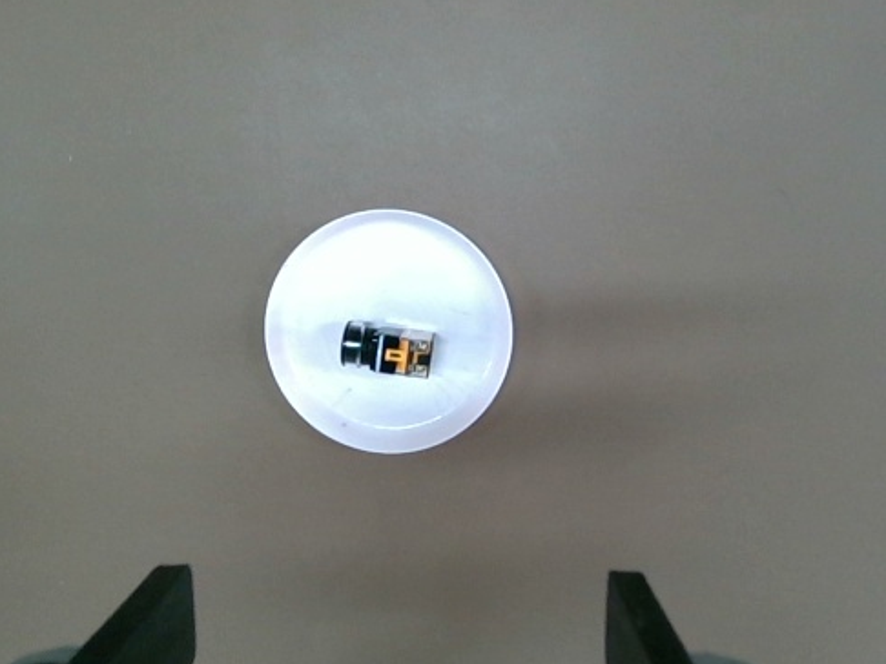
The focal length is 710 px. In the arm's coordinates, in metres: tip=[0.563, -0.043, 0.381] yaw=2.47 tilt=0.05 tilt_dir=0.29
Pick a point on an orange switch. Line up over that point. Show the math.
Orange switch: at (391, 349)
Going straight down, the gripper lands at: (448, 332)
Offset right in the image ~ -0.041 m
Offset up in the image ~ -0.007 m
Image right, in the arm's axes = (cos(yaw), sin(yaw)) = (cos(2.47), sin(2.47)) = (-0.783, 0.622)
Image up, in the arm's axes = (-sin(yaw), cos(yaw)) = (-0.622, -0.783)
Move = offset right * image right + offset up * image up = -0.041 * (-0.783, 0.622) + (-0.007) * (-0.622, -0.783) = (0.036, -0.020) m
Target = tip + move = (0.563, -0.043) + (0.036, -0.020) = (0.599, -0.063) m
Distance to move = sqrt(0.036**2 + (-0.020)**2) = 0.041 m
Already lined up (within 0.02 m)? 0.041 >= 0.02, so no
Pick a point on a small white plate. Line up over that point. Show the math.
Small white plate: at (319, 411)
Going straight down, the gripper lands at: (448, 332)
Offset right in the image ~ -0.101 m
Offset up in the image ~ -0.061 m
Image right, in the arm's axes = (cos(yaw), sin(yaw)) = (cos(2.47), sin(2.47)) = (-0.783, 0.622)
Image up, in the arm's axes = (-sin(yaw), cos(yaw)) = (-0.622, -0.783)
Move = offset right * image right + offset up * image up = -0.101 * (-0.783, 0.622) + (-0.061) * (-0.622, -0.783) = (0.117, -0.015) m
Target = tip + move = (0.563, -0.043) + (0.117, -0.015) = (0.680, -0.058) m
Distance to move = sqrt(0.117**2 + (-0.015)**2) = 0.118 m
Already lined up (within 0.02 m)? 0.118 >= 0.02, so no
